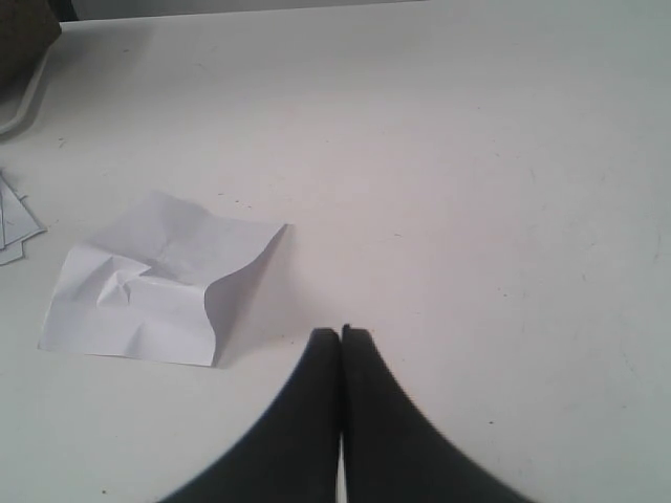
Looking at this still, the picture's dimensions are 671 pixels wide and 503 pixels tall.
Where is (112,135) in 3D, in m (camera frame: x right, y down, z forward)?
(-0.193, -0.081, 0.454)

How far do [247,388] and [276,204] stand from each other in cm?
14.5

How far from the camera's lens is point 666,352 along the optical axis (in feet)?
0.876

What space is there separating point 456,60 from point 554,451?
1.326 feet

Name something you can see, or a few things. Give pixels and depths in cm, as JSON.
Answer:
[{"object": "crumpled white paper sheet", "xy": [158, 277], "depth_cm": 29.0}]

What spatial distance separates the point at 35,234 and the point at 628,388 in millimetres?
373

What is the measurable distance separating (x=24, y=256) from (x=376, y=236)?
0.766ft

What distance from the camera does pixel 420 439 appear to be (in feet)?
0.244

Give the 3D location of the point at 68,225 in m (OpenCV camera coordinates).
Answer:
(-0.186, -0.002, 0.366)

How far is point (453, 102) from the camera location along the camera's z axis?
470 millimetres

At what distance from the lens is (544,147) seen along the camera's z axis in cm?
41.0

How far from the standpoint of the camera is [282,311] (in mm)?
299

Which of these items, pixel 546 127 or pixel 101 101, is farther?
pixel 101 101

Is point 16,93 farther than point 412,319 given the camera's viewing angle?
Yes

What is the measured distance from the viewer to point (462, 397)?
10.00 inches

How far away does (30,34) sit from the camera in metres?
0.526

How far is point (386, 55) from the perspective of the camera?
1.798 ft

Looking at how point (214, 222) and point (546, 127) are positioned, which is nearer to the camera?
point (214, 222)
